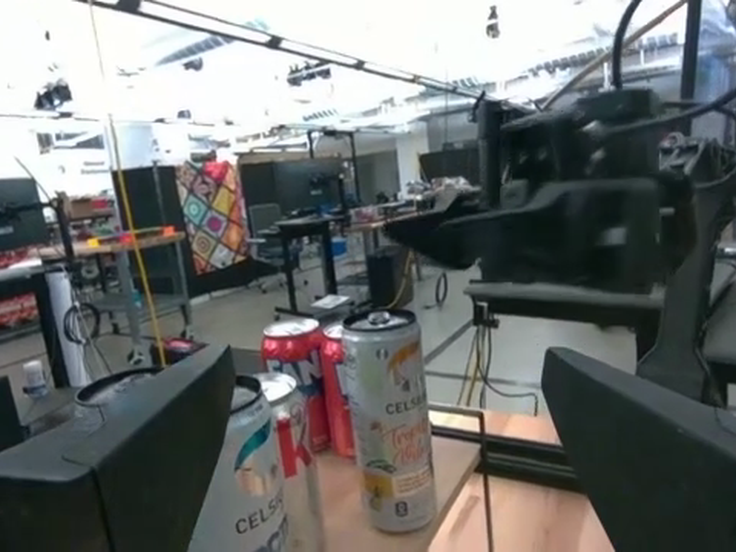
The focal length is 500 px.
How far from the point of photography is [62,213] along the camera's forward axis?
2.940m

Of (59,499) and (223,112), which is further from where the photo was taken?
(223,112)

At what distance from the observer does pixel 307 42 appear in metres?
4.065

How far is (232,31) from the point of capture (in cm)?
345.9

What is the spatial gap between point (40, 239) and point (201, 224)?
237.4 centimetres

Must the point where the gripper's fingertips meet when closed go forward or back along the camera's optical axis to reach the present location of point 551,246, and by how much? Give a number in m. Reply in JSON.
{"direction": "forward", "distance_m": 0.176}

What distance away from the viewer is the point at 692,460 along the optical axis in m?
0.069

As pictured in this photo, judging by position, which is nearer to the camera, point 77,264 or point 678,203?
point 678,203

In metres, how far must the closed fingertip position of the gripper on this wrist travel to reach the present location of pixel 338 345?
0.328

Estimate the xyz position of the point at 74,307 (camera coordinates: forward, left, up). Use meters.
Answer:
(3.065, 1.879, -0.200)

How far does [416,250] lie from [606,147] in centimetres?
14.7

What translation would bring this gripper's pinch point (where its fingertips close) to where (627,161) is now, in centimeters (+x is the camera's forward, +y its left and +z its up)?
(24.4, -17.6, 10.0)

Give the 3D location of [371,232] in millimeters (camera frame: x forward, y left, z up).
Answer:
(4885, -28, 428)

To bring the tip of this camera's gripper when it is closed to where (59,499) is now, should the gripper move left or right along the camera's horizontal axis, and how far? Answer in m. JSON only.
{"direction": "left", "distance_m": 0.037}

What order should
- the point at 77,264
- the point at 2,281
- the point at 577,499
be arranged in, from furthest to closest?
1. the point at 77,264
2. the point at 2,281
3. the point at 577,499

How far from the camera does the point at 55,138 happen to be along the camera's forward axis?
4.708m

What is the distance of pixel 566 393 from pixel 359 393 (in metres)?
0.251

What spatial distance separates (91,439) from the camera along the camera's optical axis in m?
0.062

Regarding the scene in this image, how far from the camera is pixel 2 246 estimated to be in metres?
2.705

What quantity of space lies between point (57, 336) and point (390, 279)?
2632 millimetres

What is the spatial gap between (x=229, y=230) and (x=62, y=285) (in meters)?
2.593

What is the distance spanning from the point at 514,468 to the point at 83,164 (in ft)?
17.717

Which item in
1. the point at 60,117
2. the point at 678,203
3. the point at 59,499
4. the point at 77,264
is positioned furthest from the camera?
the point at 60,117

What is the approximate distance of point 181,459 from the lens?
0.079 m

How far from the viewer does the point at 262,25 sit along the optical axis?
365.5 centimetres

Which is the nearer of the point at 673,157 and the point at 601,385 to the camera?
the point at 601,385

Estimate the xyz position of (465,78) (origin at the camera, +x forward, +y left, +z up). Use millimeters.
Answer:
(5070, -976, 1993)
